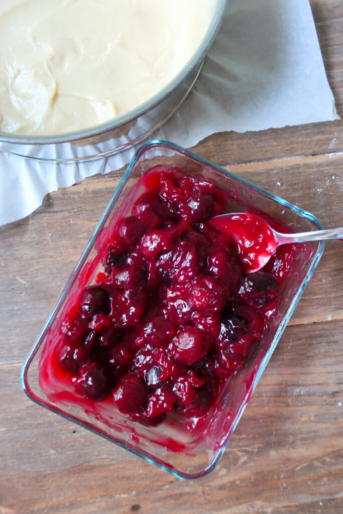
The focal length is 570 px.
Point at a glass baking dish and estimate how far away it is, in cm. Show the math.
Location: (239, 387)
Opposite edges: (142, 457), (221, 169)
Size in the image = √((221 - 142)² + (457 - 169)²) = 299 px
Real size ≈ 19.3 cm
Distance from the camera = focal length · real size / size in the image = 570 · 19.3 / 299 = 36.8 cm
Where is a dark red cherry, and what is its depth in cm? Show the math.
Location: (189, 345)
Opposite edges: (178, 360), (200, 331)
Size in the image = √((200 - 178)² + (360 - 331)²) = 36 px
Real size ≈ 2.1 cm
Distance from the camera = focal length · real size / size in the image = 570 · 2.1 / 36 = 33.2 cm
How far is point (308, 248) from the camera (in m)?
0.373
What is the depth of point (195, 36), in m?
0.397
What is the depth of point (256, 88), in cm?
41.8
